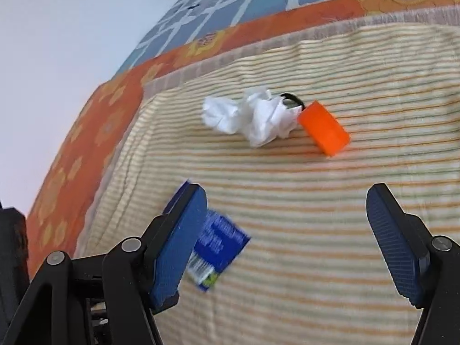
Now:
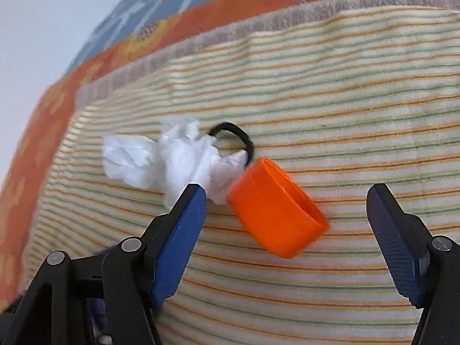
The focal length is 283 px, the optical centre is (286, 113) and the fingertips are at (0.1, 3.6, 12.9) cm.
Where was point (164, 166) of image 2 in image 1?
[251, 115]
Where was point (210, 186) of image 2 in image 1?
[280, 125]
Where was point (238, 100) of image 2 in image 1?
[293, 82]
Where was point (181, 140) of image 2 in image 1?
[261, 99]
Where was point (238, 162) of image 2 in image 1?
[297, 112]
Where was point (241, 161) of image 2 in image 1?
[298, 112]
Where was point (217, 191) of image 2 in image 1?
[283, 130]
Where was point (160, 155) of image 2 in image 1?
[248, 108]
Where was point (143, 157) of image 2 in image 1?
[233, 111]
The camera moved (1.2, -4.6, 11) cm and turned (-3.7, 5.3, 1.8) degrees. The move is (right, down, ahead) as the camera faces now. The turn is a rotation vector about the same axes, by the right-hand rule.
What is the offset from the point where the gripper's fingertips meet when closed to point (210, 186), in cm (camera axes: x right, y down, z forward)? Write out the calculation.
In image 1: (280, 125)
Lens distortion: small
Without the rotation = (280, 125) rotated by (3.7, -5.3, -1.8) degrees = (254, 107)
Shift in y = 107 - 186 = -79 px
Pixels from centre = 107 - 113 = -6 px
Depth = (focal length * move down - pixels from centre * move ahead) / shift = (283 * (-4.6) - (-6) * 11) / (-79) = (-1301.8 - (-66)) / (-79) = -1235.8 / (-79) = 15.6 cm
Right of the camera: about -4.4 cm
Down from the camera: about 4.2 cm
Offset = (right, down, depth) - fingertips = (-4.4, 4.2, 15.6) - (0.1, 3.6, 12.9) = (-4.5, 0.6, 2.7) cm
Between the fingers? no
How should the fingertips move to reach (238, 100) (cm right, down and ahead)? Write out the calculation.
In image 1: (293, 82)
Lens distortion: small
Without the rotation = (293, 82) rotated by (3.7, -5.3, -1.8) degrees = (265, 63)
Shift in y = 63 - 100 = -37 px
Pixels from centre = 63 - 113 = -50 px
Depth = (focal length * move down - pixels from centre * move ahead) / shift = (283 * (-4.6) - (-50) * 11) / (-37) = (-1301.8 - (-550)) / (-37) = -751.8 / (-37) = 20.3 cm
Right of the camera = (x - centre x) * depth / focal length = (238 - 286) * 20.3 / 283 = -3.4 cm
Down from the camera = (y - centre y) * depth / focal length = (100 - 113) * 20.3 / 283 = -0.9 cm
Offset = (right, down, depth) - fingertips = (-3.4, -0.9, 20.3) - (0.1, 3.6, 12.9) = (-3.5, -4.5, 7.4) cm
Between the fingers? no
